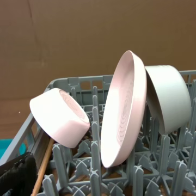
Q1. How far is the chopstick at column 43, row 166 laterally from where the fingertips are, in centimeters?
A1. left by 13.0

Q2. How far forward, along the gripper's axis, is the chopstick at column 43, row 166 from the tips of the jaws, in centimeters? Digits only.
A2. 14.8

